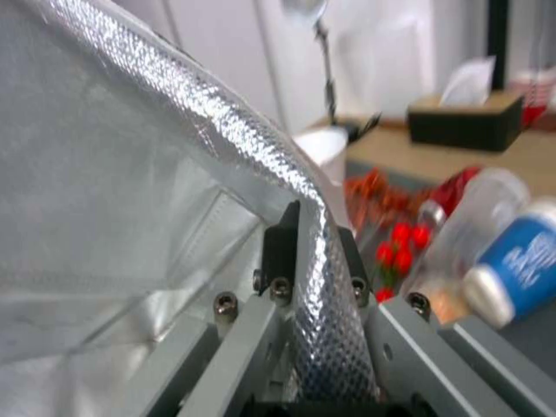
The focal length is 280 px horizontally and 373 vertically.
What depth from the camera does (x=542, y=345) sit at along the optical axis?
321mm

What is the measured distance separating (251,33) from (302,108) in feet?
1.17

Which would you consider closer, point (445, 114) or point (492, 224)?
point (492, 224)

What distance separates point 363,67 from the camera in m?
0.89

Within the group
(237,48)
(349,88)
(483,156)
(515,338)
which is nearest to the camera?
(515,338)

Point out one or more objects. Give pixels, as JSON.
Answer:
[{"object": "red fruit", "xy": [399, 242]}, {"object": "blue cup", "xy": [515, 272]}]

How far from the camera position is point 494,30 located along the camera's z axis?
0.71 metres

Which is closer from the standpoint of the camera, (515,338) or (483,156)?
(515,338)

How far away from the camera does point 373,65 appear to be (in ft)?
2.80

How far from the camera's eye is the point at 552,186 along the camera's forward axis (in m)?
0.51

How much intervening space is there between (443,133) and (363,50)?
337mm

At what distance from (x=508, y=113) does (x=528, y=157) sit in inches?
3.29

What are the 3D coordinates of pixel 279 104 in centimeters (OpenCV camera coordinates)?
(1.0, -40.2, 141.5)

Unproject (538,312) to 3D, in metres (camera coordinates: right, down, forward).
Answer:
(0.326, 0.094, 0.347)

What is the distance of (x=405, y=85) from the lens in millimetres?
773

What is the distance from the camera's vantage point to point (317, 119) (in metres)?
1.20

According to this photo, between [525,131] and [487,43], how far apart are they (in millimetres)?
211

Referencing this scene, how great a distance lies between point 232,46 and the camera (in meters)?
1.27
